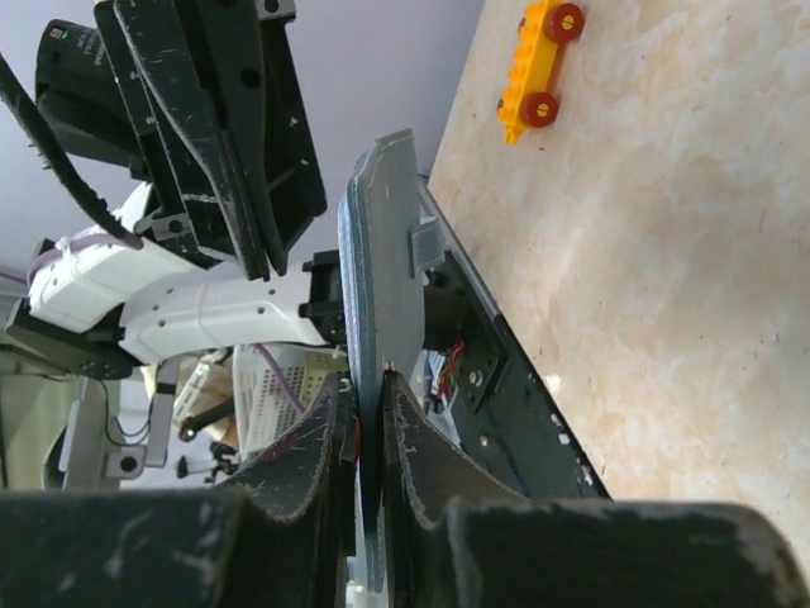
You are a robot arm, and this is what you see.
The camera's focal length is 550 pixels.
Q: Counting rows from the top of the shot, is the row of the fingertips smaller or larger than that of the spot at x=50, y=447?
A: smaller
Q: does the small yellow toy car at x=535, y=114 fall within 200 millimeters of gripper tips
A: no
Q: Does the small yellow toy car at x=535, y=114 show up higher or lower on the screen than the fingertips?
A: higher
